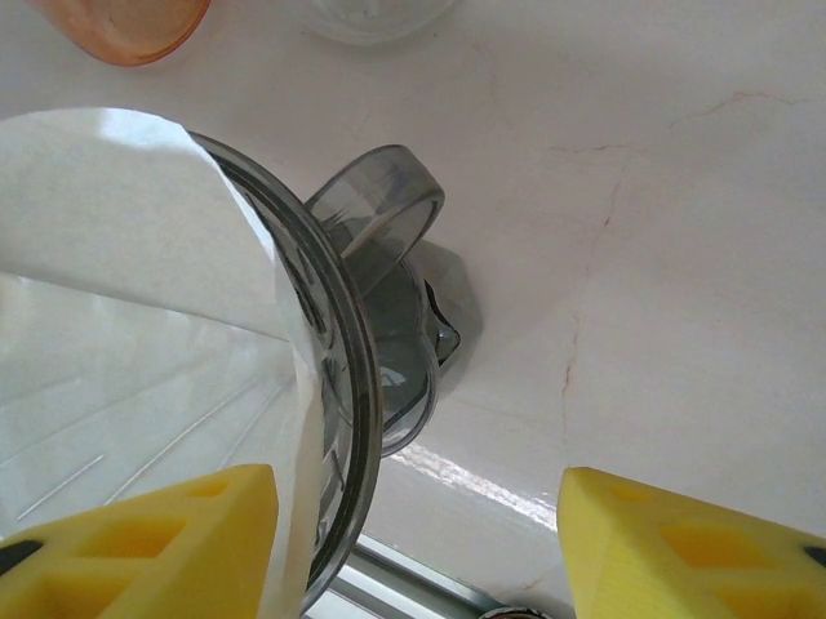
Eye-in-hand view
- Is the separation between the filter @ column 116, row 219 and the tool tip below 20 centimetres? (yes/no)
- Yes
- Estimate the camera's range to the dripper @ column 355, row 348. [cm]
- 8.9 centimetres
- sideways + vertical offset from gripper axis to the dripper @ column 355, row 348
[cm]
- Left: 1.1 centimetres, then up: 2.6 centimetres
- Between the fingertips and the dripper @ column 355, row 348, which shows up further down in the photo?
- The fingertips
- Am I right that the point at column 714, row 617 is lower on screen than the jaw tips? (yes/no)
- Yes
